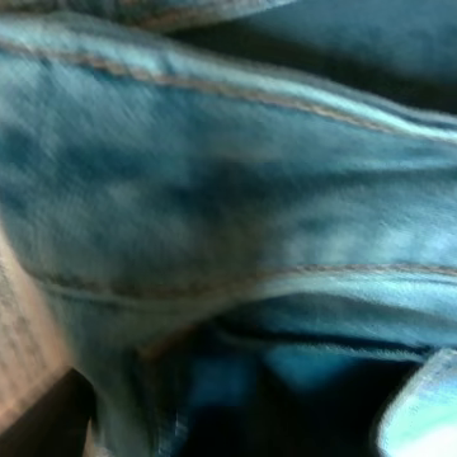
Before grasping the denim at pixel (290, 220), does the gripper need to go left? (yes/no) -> No
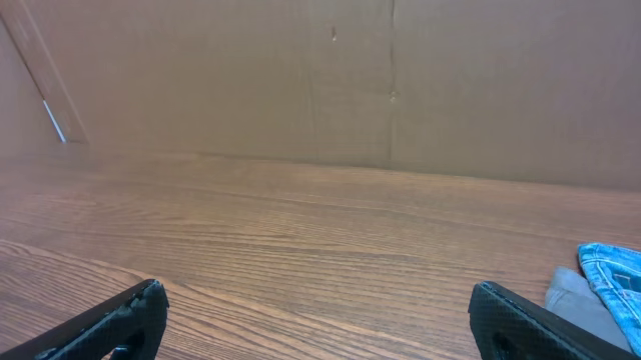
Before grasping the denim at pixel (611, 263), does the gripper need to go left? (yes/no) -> No
